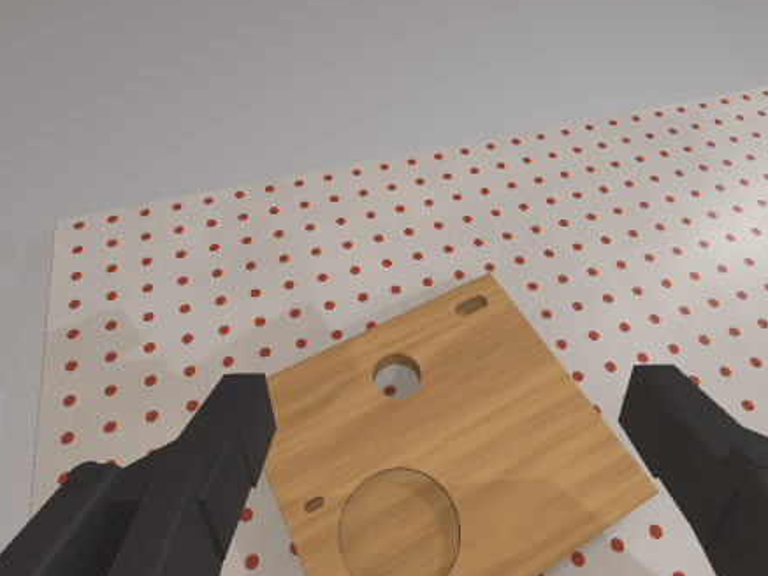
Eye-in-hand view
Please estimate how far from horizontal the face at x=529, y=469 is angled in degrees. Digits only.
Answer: 0
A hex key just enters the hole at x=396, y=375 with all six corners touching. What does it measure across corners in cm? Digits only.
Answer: 2.4
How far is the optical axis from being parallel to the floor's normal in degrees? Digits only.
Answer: 33
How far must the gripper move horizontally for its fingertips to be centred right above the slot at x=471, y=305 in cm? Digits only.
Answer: 9.2
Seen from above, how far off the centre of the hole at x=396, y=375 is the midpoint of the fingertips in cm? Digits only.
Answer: 4.8
